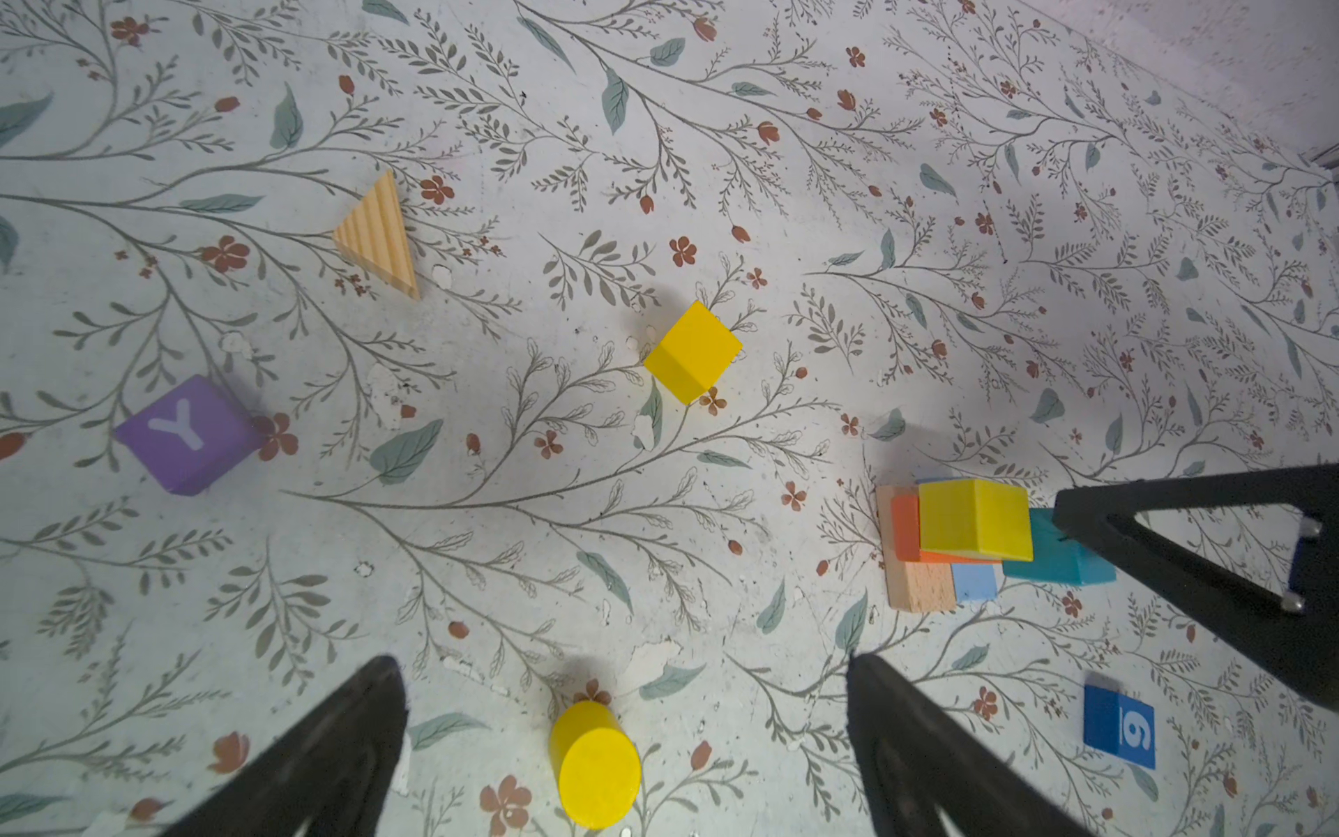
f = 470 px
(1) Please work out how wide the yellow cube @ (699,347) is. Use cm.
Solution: 3.8 centimeters.
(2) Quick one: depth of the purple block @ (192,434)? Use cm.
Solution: 17.0 centimeters.
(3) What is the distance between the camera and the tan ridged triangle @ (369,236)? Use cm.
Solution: 20.2 centimeters.
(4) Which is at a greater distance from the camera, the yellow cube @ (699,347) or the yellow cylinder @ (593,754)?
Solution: The yellow cube.
